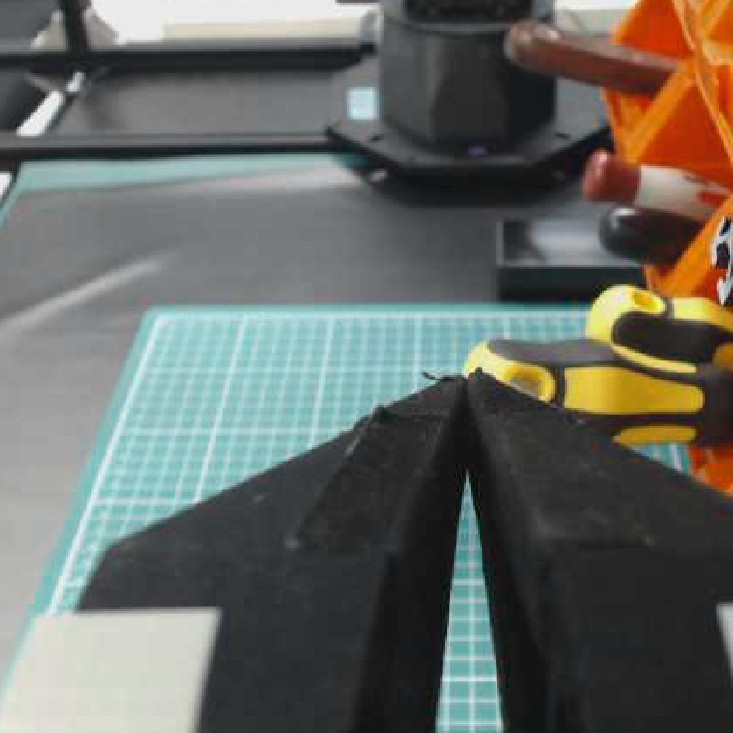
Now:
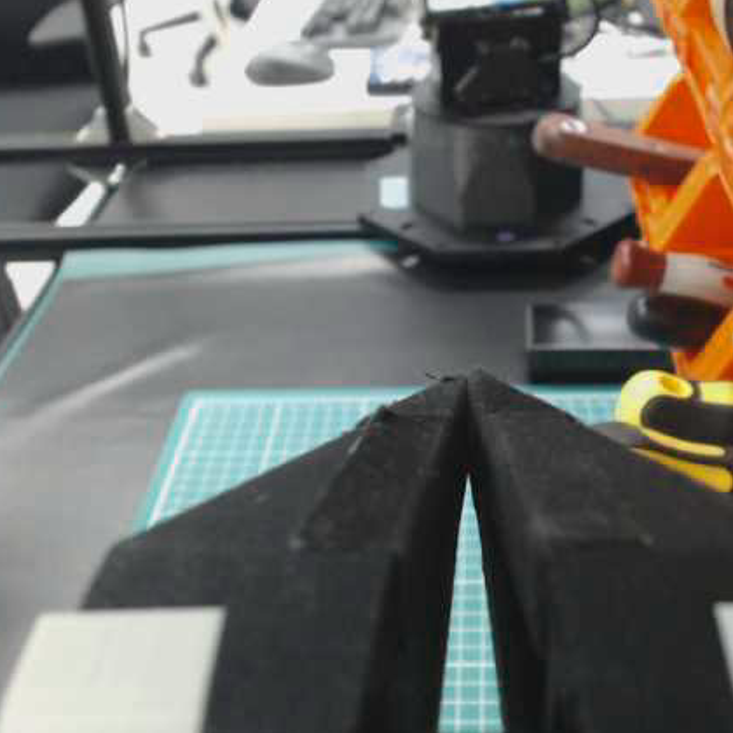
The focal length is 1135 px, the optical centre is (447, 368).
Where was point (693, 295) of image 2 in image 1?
[667, 210]
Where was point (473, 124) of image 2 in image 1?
[445, 33]
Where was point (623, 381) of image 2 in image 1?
[594, 297]
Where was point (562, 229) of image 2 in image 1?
[534, 143]
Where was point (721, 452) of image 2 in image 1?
[693, 370]
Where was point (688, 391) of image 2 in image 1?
[660, 307]
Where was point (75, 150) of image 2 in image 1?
[32, 57]
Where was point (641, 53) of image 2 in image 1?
out of view
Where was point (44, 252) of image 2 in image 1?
[1, 163]
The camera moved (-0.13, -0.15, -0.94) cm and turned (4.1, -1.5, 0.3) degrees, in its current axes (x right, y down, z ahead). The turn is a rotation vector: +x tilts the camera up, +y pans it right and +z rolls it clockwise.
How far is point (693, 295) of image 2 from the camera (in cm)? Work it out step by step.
In image 1: (667, 210)
Lens distortion: small
With the camera's turn undone = (667, 210) rotated by (-4.1, 1.5, -0.3) degrees = (696, 290)
Shift in y = 290 − 295 = -5 px, too small to triangulate
Estimated depth ≈ 38.6 cm
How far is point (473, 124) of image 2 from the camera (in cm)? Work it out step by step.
In image 1: (445, 33)
Lens distortion: small
With the camera's turn undone = (445, 33) rotated by (-4.1, 1.5, -0.3) degrees = (473, 119)
Shift in y = 119 − 124 = -5 px, too small to triangulate
Estimated depth ≈ 69.0 cm
